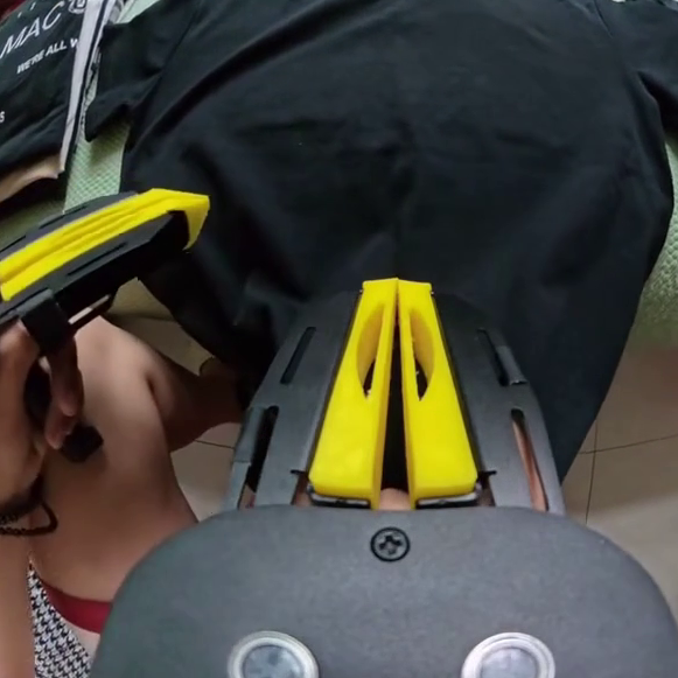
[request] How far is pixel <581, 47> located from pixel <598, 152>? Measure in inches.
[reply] The distance is about 6.0 in.
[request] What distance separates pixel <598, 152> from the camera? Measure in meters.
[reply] Close to 0.184 m.
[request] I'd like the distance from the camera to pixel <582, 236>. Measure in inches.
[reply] About 7.4 in from the camera.
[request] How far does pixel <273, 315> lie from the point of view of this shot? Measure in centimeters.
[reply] About 24.1 cm from the camera.
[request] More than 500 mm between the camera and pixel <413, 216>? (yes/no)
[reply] No.
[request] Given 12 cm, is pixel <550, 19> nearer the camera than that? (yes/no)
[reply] No.
